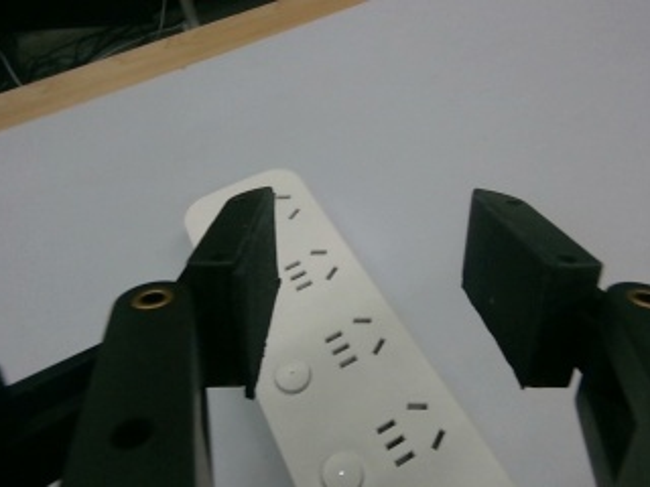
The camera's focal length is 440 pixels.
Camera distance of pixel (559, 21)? 381 mm
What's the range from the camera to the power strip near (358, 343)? 183 mm
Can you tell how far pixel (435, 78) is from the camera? 347 mm
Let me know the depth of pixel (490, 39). 374 mm
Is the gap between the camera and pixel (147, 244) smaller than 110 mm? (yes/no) No
